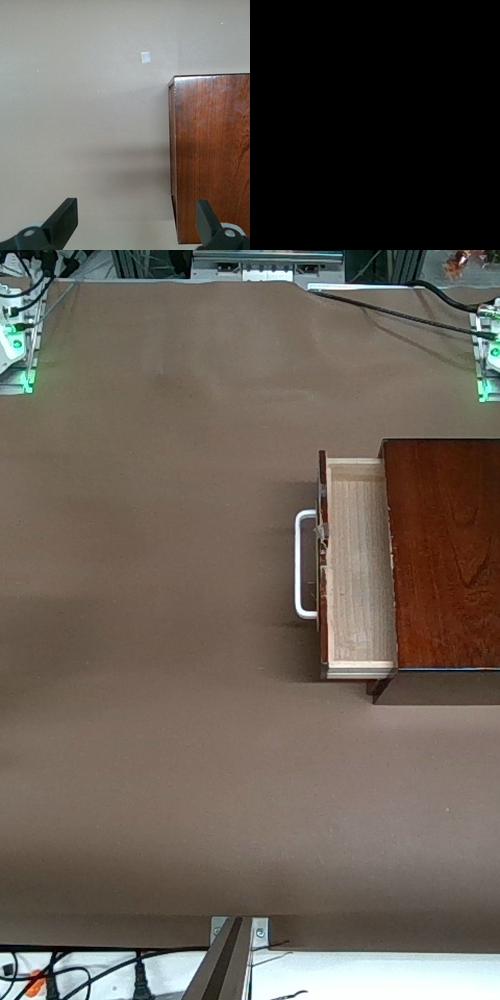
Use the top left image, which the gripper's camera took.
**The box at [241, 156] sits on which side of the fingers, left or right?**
right

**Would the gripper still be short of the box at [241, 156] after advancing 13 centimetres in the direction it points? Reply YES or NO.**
YES

